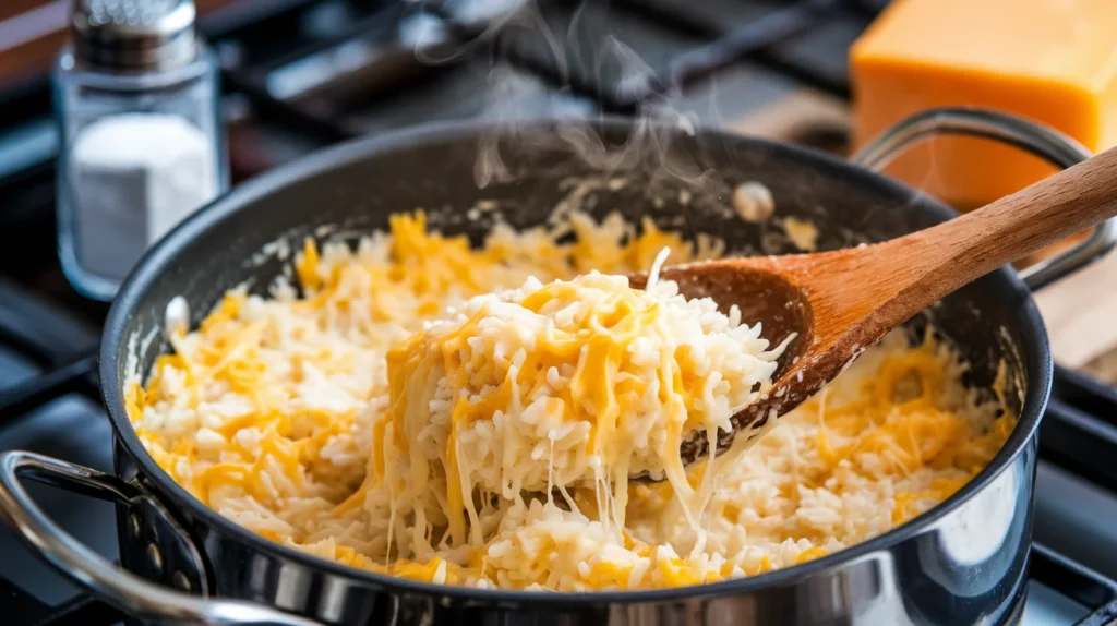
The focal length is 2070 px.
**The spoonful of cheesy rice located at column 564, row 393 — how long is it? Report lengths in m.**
0.105

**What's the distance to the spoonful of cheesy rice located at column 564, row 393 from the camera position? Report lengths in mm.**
510

